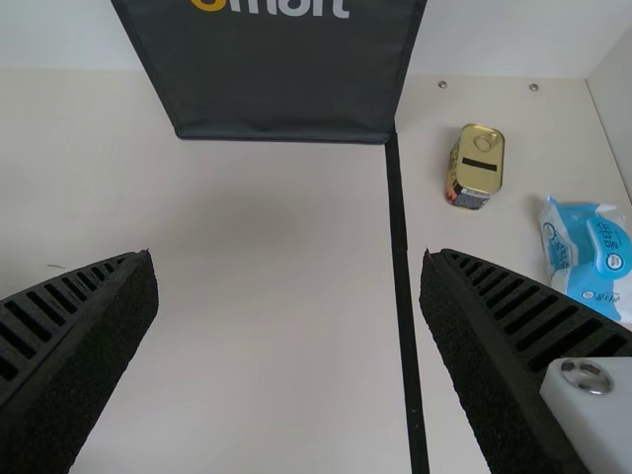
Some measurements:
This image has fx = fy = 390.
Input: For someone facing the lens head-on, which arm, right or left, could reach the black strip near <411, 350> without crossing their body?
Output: left
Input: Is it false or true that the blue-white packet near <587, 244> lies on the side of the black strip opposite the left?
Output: true
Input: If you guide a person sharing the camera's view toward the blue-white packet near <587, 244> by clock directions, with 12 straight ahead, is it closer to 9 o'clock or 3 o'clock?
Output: 3 o'clock
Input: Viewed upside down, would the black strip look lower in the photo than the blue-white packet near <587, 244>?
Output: no
